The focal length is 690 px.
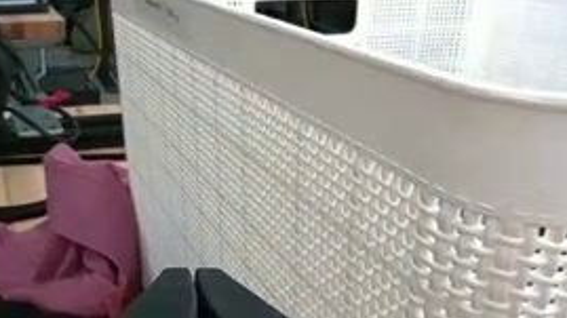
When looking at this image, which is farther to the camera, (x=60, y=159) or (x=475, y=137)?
(x=60, y=159)

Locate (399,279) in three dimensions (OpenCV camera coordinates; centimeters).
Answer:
(2.8, 3.0, 18.1)

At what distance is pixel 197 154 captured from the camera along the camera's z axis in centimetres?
29.8

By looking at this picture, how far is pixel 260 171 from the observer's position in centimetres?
24.3

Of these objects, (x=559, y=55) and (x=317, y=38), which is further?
(x=559, y=55)

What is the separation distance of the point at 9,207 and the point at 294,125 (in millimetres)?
443

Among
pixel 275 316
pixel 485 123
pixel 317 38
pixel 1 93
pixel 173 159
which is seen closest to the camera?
pixel 275 316

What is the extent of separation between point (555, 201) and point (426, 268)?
3.3 centimetres

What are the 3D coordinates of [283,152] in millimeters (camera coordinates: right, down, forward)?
(-1, -2, 223)

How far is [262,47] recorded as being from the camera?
22.2 centimetres

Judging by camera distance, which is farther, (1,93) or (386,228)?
(1,93)

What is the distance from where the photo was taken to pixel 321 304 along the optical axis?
219mm

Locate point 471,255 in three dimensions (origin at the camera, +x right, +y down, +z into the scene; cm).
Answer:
(4.1, 2.2, 16.3)

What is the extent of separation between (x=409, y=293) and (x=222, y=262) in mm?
133

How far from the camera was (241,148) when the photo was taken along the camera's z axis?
252mm

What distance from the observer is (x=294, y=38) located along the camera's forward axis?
0.664 feet

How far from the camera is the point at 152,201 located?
39.2 cm

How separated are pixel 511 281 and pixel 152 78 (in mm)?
230

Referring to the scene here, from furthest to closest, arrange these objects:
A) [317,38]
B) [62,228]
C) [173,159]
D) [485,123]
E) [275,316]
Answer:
[62,228], [173,159], [317,38], [485,123], [275,316]

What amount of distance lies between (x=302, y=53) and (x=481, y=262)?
0.075 metres

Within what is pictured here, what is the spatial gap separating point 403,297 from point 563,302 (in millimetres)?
35

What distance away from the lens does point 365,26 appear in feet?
1.678

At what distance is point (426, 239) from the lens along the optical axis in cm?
16.9
